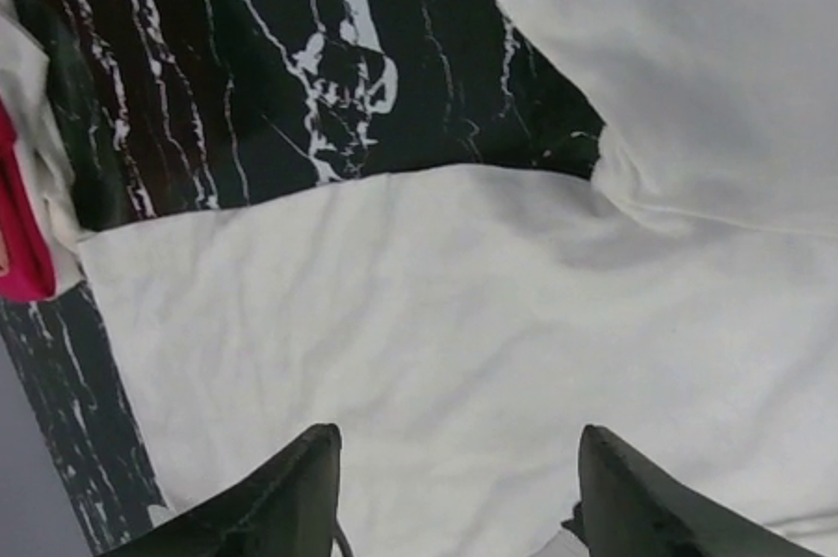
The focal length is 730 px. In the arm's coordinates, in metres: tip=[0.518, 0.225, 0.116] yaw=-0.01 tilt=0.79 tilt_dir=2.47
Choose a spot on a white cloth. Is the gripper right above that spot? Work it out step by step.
White cloth: at (812, 316)
Going straight down, the gripper lands at: (667, 302)
Error right in the image ≈ 0.042 m
Error up in the image ≈ 0.004 m
Image right, in the arm's axes = (cos(yaw), sin(yaw)) = (cos(-0.01), sin(-0.01)) = (1.000, -0.010)
Image up, in the arm's axes = (-sin(yaw), cos(yaw)) = (0.010, 1.000)
Move = error right × image right + error up × image up = 0.042 × (1.000, -0.010) + 0.004 × (0.010, 1.000) = (0.042, 0.004) m
Target = tip + move = (0.518, 0.225) + (0.042, 0.004) = (0.560, 0.229) m
Length of the move = √(0.042² + 0.004²) = 0.042 m
Lined up (within 0.02 m)? 0.042 ≥ 0.02, so no
